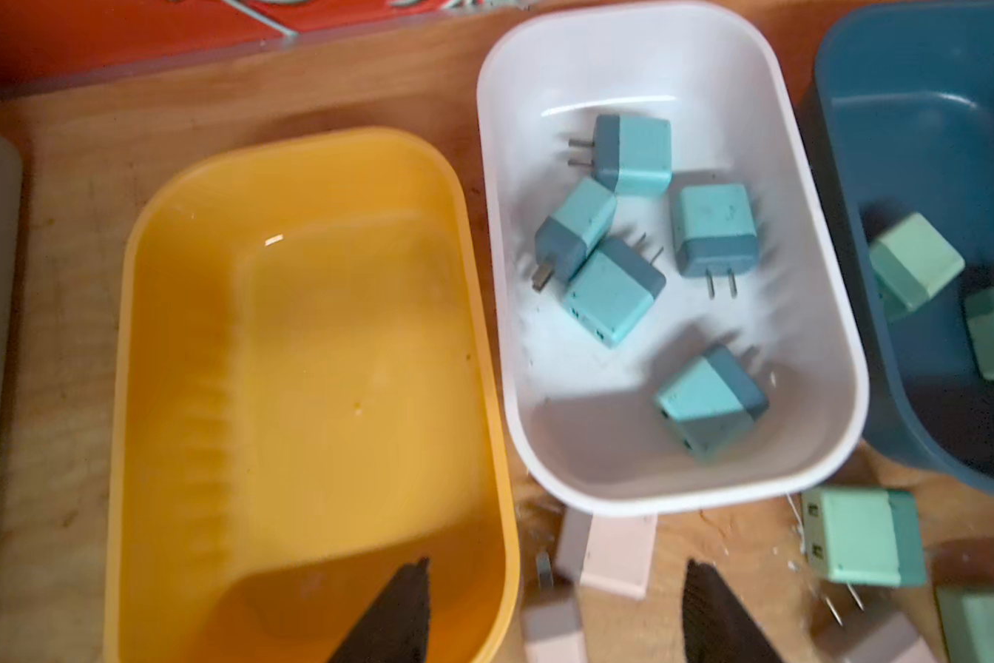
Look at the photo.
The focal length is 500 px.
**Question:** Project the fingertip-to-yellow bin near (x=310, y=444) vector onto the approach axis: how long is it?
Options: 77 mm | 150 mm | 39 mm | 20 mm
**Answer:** 150 mm

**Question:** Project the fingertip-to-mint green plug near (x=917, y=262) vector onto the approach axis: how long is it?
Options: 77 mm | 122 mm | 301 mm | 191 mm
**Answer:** 191 mm

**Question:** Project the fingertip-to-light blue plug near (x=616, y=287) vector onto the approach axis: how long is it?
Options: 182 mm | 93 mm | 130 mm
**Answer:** 182 mm

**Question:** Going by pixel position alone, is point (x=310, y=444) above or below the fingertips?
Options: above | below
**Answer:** above

